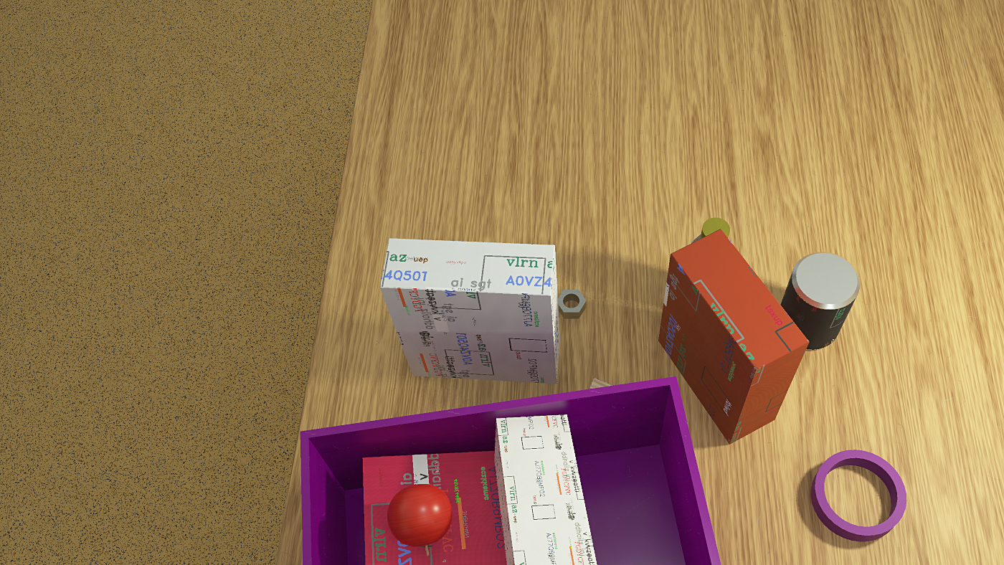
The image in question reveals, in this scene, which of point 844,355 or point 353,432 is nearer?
point 353,432

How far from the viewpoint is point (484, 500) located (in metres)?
0.989

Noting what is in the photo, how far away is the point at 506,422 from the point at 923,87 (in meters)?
0.798

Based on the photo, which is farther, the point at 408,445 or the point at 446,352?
the point at 446,352

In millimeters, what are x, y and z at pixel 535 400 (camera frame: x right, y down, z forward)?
(33, 118, 966)

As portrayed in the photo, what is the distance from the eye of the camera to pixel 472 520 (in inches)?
38.28

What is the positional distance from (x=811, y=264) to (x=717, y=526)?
0.310 metres

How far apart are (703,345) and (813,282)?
153 mm

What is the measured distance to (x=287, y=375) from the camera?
7.345 ft

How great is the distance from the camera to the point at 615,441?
3.546ft

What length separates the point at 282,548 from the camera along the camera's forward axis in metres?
1.083

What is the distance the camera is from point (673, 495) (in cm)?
105.5

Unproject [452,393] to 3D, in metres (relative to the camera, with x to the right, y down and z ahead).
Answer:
(-0.060, 0.133, 1.162)

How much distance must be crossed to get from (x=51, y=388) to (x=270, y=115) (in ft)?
2.953

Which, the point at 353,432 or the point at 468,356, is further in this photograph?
the point at 468,356

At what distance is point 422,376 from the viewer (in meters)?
1.175

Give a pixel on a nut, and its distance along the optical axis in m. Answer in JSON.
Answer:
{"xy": [571, 297], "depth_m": 1.206}

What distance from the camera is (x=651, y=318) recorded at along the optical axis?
1.192 m
